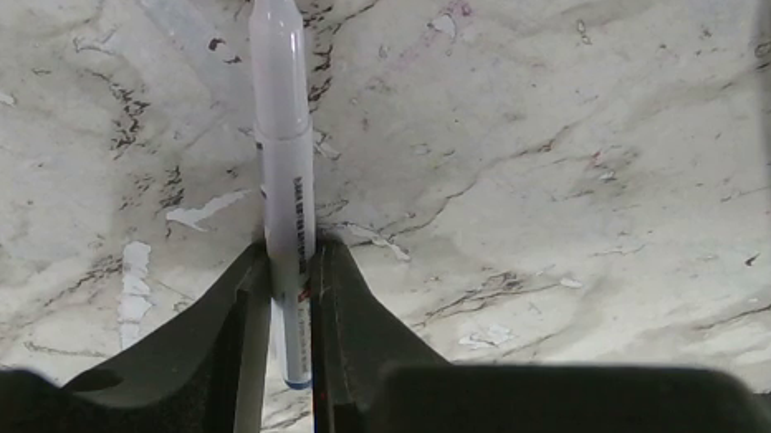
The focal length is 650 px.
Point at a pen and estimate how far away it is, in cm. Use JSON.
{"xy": [275, 25], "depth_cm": 9.9}
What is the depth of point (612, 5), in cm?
10.1
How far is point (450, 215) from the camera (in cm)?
13.9
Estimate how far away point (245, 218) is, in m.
0.139
